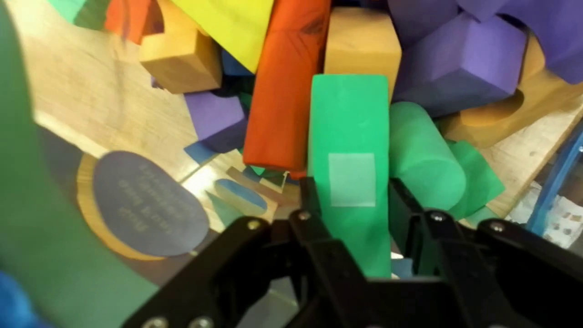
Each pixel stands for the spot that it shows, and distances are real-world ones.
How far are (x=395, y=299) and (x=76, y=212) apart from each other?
0.114 metres

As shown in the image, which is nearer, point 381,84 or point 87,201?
point 87,201

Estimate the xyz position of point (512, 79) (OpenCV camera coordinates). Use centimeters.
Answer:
(12.0, -4.6, 18.3)

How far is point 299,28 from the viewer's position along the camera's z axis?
7.31 inches

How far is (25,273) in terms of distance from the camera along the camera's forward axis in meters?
0.096

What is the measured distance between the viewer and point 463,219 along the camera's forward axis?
0.211 meters

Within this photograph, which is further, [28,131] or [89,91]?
[89,91]

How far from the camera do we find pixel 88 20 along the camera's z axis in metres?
0.357

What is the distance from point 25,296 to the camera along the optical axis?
0.092 meters

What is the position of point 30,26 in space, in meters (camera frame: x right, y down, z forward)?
(-0.314, -0.166, 0.402)

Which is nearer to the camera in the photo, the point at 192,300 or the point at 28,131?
the point at 192,300

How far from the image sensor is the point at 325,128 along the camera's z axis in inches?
6.39

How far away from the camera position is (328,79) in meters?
0.163

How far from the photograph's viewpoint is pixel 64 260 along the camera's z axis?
108mm

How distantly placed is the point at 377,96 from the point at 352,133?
2.1 centimetres

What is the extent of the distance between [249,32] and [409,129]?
105 millimetres

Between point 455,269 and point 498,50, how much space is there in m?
0.143

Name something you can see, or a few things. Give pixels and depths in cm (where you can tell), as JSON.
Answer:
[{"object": "green block", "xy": [350, 123], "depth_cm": 16.2}, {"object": "oval badge", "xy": [150, 205], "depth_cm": 16.1}, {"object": "blurred green band", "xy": [49, 237]}]
